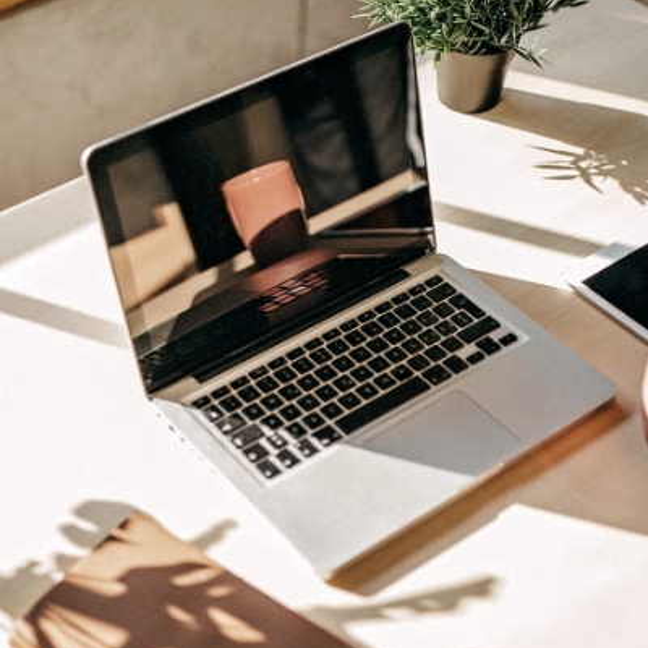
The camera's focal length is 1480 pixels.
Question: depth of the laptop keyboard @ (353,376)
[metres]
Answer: 1.115 metres

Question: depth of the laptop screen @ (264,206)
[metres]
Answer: 1.089 metres

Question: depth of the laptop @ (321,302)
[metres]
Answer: 1.145 metres

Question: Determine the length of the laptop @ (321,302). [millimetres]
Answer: 346 millimetres

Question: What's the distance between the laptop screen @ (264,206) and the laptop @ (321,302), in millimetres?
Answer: 94 millimetres

